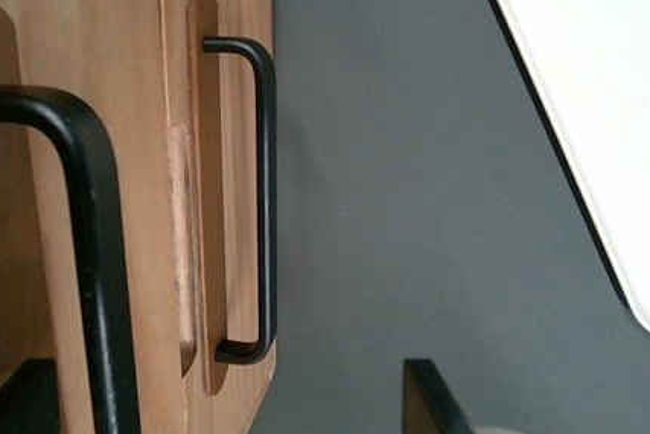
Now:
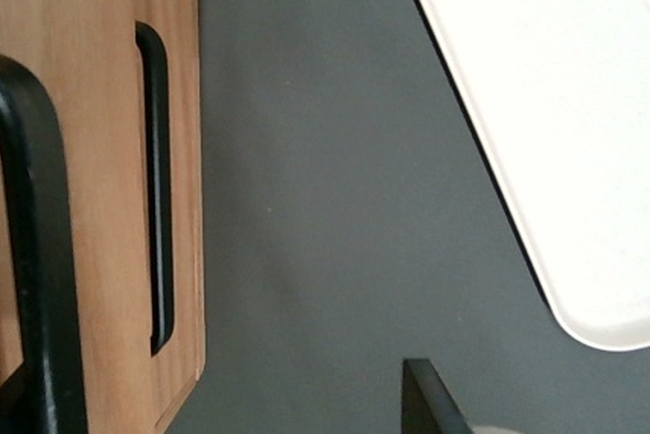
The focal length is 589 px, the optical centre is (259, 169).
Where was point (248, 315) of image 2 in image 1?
[320, 317]
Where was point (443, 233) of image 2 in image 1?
[518, 233]
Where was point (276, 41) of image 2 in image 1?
[351, 48]
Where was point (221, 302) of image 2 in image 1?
[292, 304]
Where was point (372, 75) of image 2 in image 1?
[447, 80]
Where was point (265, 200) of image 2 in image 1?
[338, 203]
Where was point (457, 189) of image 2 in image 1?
[533, 189]
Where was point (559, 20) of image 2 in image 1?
[638, 23]
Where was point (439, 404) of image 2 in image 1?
on the gripper
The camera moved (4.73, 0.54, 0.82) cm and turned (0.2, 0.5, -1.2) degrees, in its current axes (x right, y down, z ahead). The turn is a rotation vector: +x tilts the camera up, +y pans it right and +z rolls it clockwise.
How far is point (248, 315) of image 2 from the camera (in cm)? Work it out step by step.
Match in image 1: (320, 317)
Lens distortion: small
Without the rotation = (320, 317) rotated by (-0.2, -0.5, 1.2) degrees = (312, 320)
Shift in x = 312 − 248 = 64 px
Pixels from centre = 312 − 259 = 53 px
Depth = (focal length × move right − pixels from centre × move ahead) / shift = (589 × 4.73 − 53 × 0.82) / 64 = (2785.97 − 43.46) / 64 = 2742.51 / 64 = 42.9 cm
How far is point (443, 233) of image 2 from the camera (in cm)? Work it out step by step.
Match in image 1: (518, 233)
Lens distortion: small
Without the rotation = (518, 233) rotated by (-0.2, -0.5, 1.2) degrees = (511, 240)
Shift in x = 511 − 443 = 68 px
Pixels from centre = 511 − 259 = 252 px
Depth = (focal length × move right − pixels from centre × move ahead) / shift = (589 × 4.73 − 252 × 0.82) / 68 = (2785.97 − 206.64) / 68 = 2579.33 / 68 = 37.9 cm
